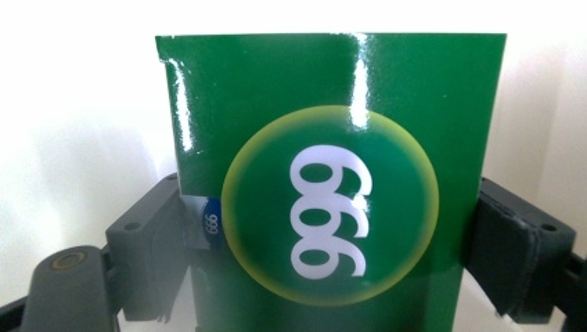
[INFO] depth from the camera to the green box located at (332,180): 7.2cm.
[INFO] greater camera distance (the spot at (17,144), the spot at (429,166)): The spot at (17,144).
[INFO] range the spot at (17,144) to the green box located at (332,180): 19.5cm.
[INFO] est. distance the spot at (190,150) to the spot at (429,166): 5.8cm.
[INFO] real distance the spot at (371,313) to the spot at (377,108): 5.5cm.
